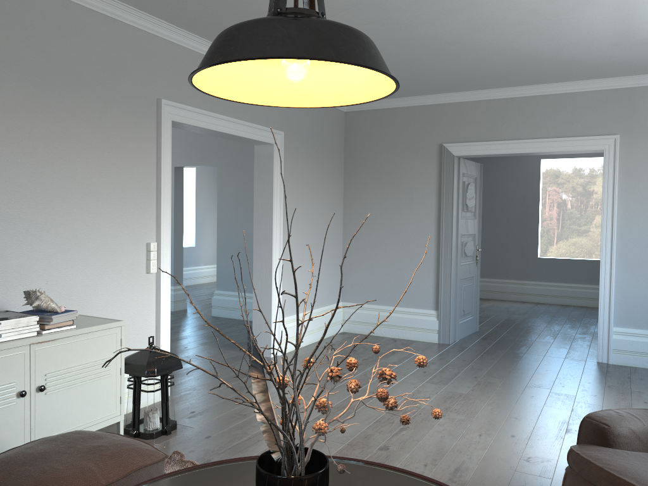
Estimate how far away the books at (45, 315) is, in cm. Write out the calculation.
Endpoints: (19, 312), (77, 312)
True span ~ 30.2 cm
Span in the image = 77 - 19 = 58 px
Focal length ~ 560 px
Depth = focal length * true span / span in the image = 560 * 30.2 / 58 = 291.6 cm
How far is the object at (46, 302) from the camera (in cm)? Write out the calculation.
Endpoints: (25, 301), (64, 306)
True span ~ 20.6 cm
Span in the image = sqrt((64 - 25)**2 + (306 - 301)**2) = 39 px
Depth = focal length * true span / span in the image = 560 * 20.6 / 39 = 295.8 cm
